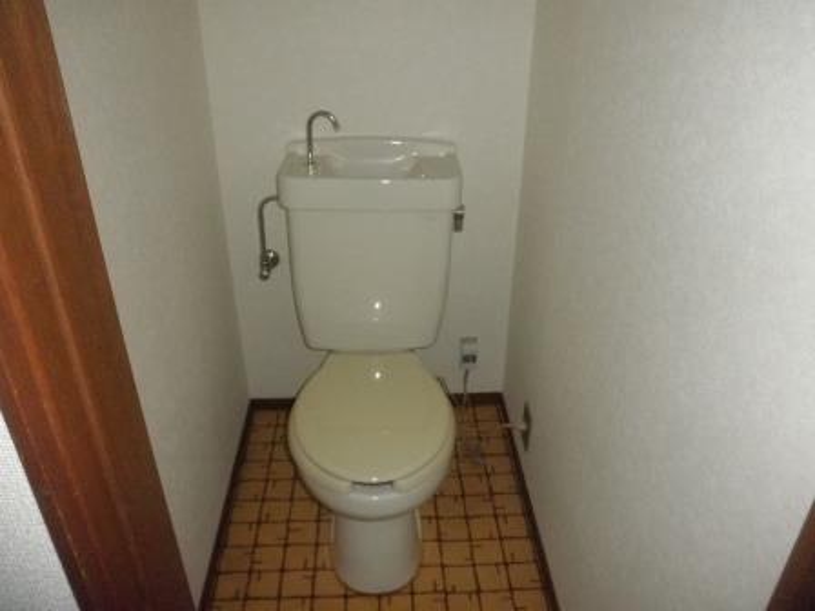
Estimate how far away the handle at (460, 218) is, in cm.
169.3
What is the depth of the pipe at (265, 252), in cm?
180.1
